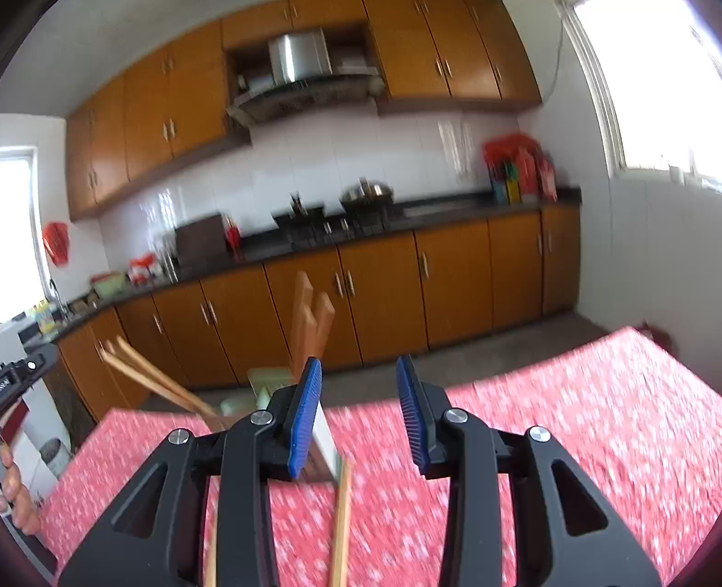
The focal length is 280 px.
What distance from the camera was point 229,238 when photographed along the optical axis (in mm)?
1775

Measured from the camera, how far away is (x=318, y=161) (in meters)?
1.743

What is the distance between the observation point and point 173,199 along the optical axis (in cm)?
172.2

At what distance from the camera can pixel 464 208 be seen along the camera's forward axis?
5.432ft

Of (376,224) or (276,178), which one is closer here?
(376,224)

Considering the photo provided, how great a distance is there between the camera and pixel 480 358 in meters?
1.474

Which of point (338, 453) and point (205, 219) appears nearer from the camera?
point (338, 453)

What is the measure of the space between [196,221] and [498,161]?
219.9 centimetres

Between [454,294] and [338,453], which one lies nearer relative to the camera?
[338,453]

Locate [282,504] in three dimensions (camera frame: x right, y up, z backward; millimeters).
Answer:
(-97, -264, -270)

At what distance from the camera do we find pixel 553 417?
0.309 m

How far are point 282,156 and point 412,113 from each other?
953mm

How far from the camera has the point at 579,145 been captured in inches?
46.41

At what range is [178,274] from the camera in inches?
60.35

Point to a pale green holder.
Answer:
(269, 384)

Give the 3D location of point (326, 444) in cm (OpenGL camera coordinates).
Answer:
(-4.1, -17.8, -29.7)

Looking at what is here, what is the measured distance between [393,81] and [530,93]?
0.990 m

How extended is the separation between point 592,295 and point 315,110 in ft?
7.431
